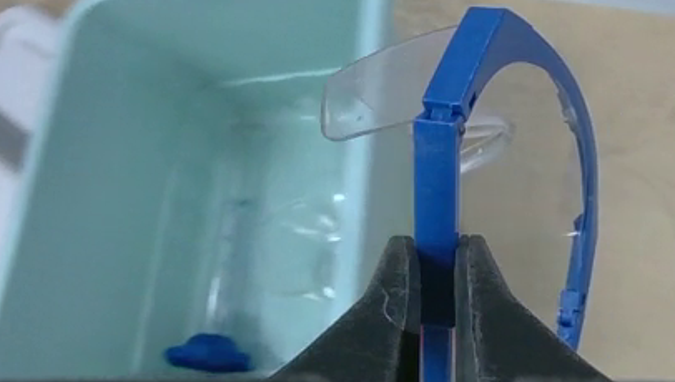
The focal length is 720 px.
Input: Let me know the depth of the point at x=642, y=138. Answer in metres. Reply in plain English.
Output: 0.424 m or so.
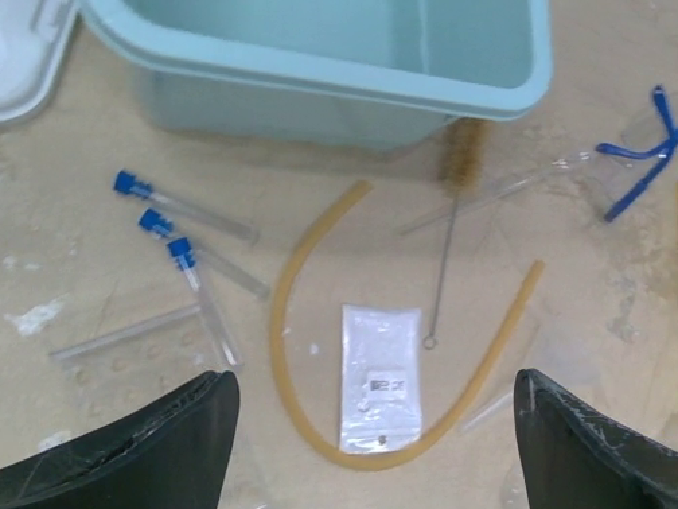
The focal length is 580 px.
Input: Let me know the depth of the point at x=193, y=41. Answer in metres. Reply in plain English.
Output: 0.229 m or so.
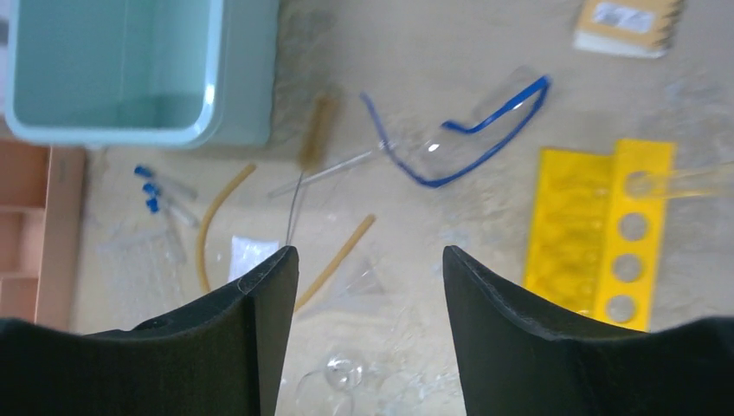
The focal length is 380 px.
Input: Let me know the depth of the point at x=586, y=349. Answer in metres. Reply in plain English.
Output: 0.048 m or so.
